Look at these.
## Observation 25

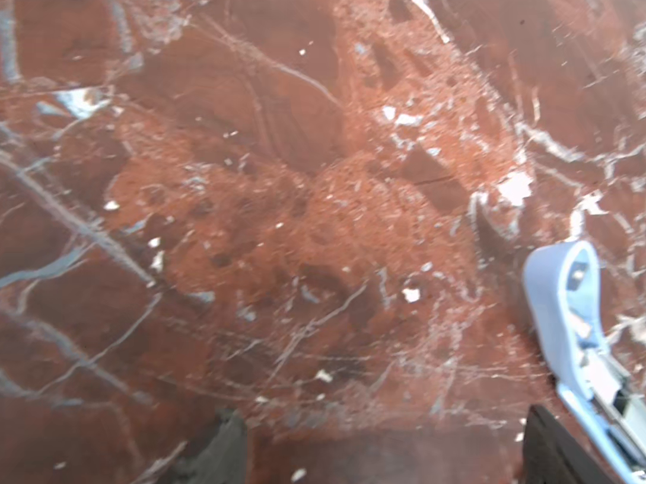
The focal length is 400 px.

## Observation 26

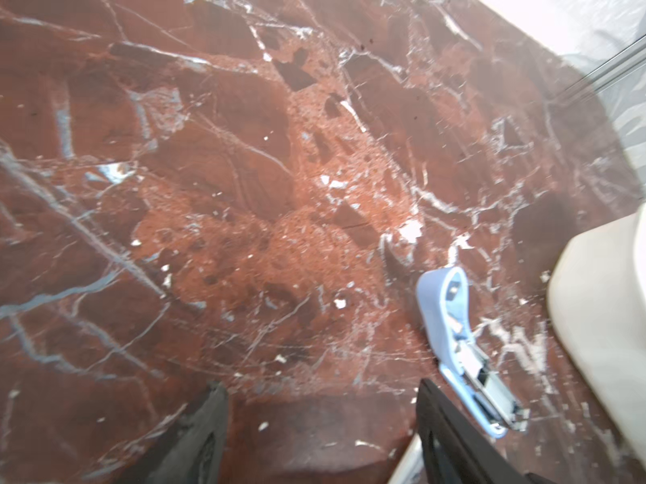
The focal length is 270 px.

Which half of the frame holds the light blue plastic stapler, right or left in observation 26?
Right.
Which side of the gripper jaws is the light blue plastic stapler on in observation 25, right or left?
Right.
